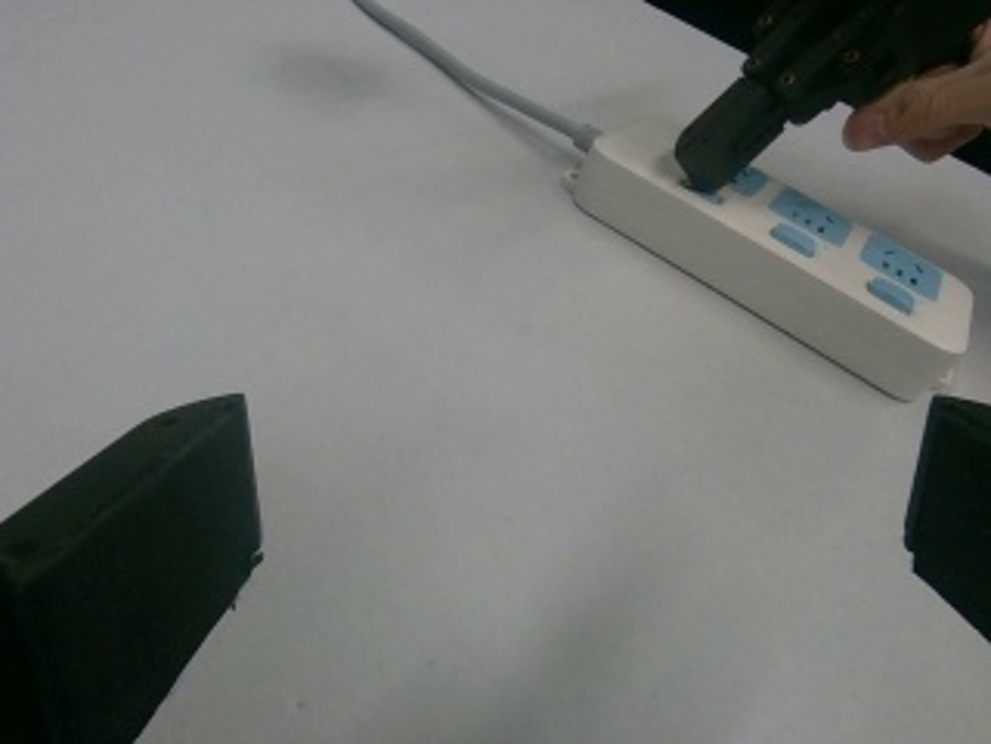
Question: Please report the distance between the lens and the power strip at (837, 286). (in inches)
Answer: It's roughly 10.0 inches from the lens.

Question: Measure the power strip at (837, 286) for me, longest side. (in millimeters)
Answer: It comes to about 163 millimeters.

